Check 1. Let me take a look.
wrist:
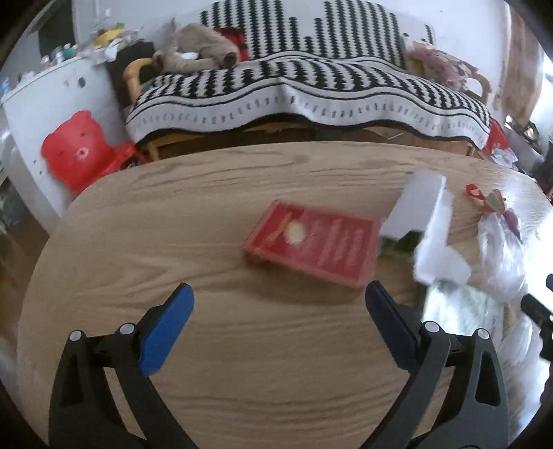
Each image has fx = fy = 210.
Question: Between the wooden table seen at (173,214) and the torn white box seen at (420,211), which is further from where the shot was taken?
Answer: the wooden table

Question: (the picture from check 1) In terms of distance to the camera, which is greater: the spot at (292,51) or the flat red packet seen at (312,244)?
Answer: the spot at (292,51)

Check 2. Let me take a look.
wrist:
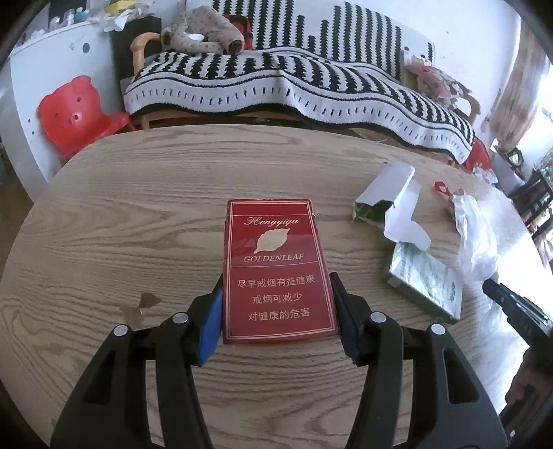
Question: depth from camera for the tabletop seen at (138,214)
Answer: 18.5cm

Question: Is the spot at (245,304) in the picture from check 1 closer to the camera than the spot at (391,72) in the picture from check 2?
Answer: yes

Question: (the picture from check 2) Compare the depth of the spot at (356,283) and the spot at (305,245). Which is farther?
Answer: the spot at (356,283)

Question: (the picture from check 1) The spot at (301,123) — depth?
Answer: 64.5cm

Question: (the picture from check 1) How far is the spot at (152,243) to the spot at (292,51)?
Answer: 112.1cm

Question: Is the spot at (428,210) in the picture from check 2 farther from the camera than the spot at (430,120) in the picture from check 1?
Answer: no

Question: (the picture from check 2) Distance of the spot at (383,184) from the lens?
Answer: 20.3cm

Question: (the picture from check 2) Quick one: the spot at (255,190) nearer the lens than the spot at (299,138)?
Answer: yes

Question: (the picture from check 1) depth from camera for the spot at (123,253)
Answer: 18.0cm

